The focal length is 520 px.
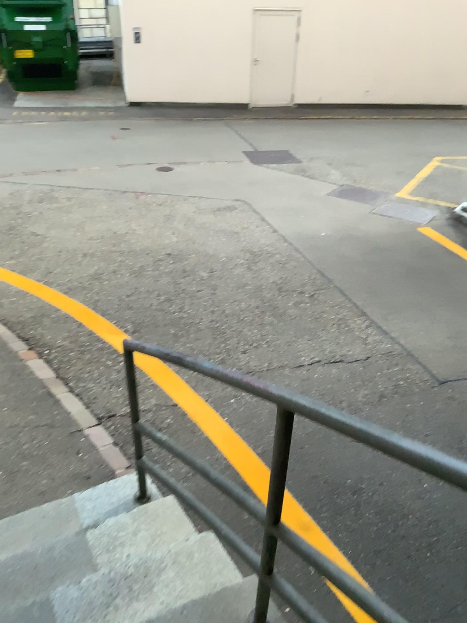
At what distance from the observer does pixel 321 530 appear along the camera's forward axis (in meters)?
2.54

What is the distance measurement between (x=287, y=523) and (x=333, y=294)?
2.45m

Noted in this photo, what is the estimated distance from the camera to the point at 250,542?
7.79 feet

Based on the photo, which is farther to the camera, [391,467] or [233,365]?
[233,365]

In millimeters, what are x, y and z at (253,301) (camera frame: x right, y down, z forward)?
(177, -26, 4484)

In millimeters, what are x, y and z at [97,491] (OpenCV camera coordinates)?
(-683, 943, 2609)

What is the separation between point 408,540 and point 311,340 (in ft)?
5.67

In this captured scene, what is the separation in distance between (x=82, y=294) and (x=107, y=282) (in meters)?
0.26

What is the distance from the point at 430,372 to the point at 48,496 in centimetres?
258

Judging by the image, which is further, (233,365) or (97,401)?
(233,365)

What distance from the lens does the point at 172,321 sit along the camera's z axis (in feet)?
13.8

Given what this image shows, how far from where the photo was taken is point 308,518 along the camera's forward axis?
2.61 meters

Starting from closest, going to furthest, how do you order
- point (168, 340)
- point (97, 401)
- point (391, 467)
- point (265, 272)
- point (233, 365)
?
1. point (391, 467)
2. point (97, 401)
3. point (233, 365)
4. point (168, 340)
5. point (265, 272)

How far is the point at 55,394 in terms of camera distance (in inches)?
133

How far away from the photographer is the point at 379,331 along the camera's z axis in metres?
4.11

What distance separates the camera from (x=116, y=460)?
2869 mm

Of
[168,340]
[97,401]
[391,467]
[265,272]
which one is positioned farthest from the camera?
[265,272]

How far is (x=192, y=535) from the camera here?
2.21 m

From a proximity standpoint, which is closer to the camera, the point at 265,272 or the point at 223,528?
the point at 223,528

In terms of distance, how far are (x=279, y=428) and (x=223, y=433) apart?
75 centimetres

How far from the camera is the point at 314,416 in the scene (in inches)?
40.9

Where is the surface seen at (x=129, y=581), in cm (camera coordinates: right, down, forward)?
(-39, 104, 194)

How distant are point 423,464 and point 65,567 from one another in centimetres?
179
